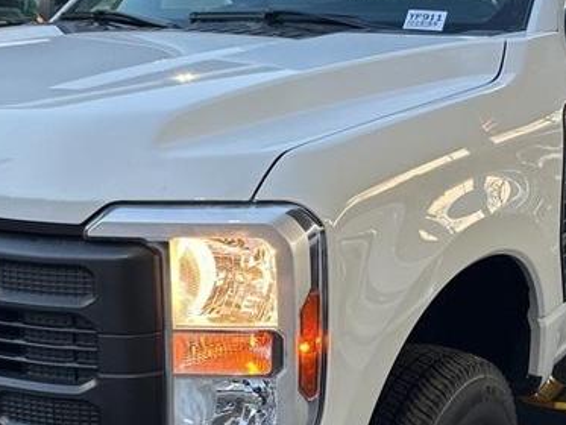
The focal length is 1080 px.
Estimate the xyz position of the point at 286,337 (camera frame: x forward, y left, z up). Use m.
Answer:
(1.90, -0.01, -0.22)

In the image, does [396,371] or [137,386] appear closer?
[137,386]

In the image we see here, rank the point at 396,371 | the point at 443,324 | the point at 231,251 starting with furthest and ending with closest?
the point at 443,324
the point at 396,371
the point at 231,251

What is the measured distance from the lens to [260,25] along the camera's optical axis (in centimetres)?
328

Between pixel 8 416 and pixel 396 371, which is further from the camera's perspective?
pixel 396 371

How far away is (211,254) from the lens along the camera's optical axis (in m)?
1.89

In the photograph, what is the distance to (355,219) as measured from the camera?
6.68 ft

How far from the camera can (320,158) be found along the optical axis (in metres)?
2.02

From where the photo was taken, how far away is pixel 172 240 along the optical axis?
1.89 m

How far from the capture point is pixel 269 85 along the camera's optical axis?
230cm

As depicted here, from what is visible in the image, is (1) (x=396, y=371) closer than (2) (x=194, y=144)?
No

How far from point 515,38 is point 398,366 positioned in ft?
3.47

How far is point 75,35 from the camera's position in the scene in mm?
3330

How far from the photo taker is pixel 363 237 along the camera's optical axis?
2057mm

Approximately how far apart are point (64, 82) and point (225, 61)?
1.40 ft

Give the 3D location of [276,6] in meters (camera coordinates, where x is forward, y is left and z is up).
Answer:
(3.43, 0.02, 0.64)

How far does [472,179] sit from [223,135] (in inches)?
27.0

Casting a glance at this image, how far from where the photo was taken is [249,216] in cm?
189

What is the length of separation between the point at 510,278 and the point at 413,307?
77 centimetres

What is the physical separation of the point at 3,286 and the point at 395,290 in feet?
2.51

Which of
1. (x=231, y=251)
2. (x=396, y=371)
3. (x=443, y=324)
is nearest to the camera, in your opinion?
(x=231, y=251)

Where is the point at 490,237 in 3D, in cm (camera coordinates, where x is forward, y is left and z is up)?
(257, -49, -6)

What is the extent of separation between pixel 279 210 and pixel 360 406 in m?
0.44
